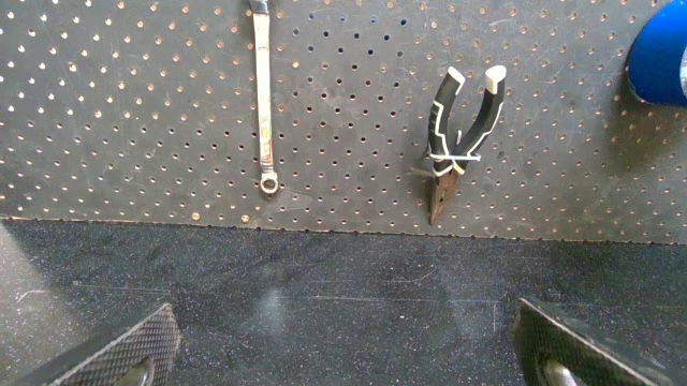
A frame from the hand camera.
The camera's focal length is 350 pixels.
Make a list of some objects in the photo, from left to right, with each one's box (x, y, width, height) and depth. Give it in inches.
- silver combination wrench: [250, 0, 29, 194], 14.1 in
- black needle-nose pliers: [428, 65, 79, 159], 13.4 in
- blue tape roll: [628, 0, 59, 107], 11.4 in

